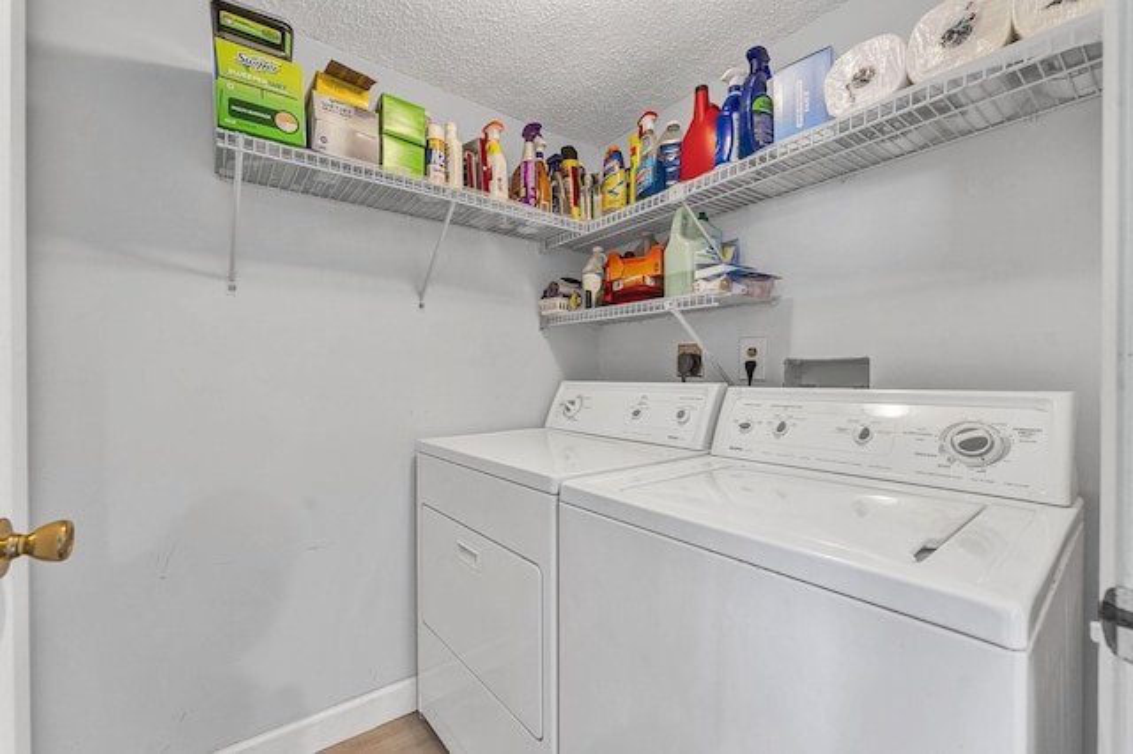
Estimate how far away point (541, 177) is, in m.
1.903
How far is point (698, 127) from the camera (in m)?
1.555
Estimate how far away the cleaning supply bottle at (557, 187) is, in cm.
195.3
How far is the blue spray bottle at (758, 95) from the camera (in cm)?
136.1
